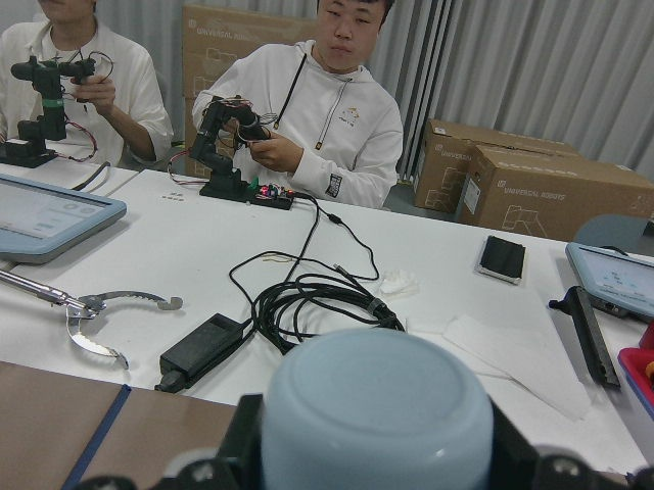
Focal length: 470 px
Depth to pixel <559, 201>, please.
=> 95.1 inches
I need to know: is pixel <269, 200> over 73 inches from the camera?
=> No
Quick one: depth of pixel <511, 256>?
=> 36.7 inches
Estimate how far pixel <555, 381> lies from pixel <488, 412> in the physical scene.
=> 24.3 inches
